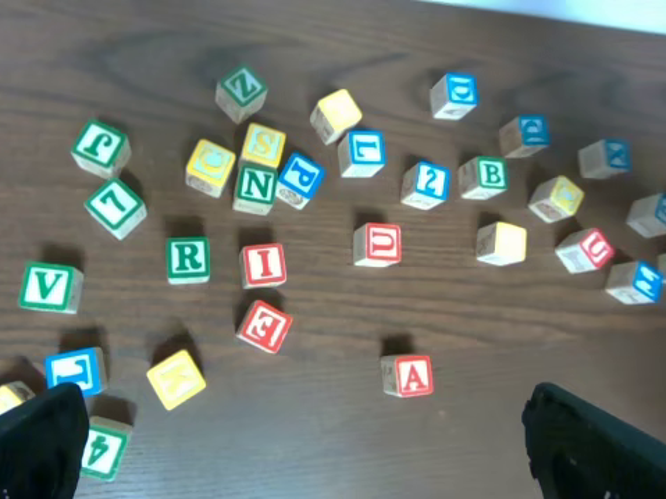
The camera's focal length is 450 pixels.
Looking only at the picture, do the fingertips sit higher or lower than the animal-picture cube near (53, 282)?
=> lower
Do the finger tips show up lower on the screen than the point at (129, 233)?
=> yes
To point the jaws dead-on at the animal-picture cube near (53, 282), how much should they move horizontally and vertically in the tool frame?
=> left 16.6 centimetres / down 8.0 centimetres
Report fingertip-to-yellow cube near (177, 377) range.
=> about 23.6 centimetres
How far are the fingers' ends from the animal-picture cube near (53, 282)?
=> about 26.4 centimetres
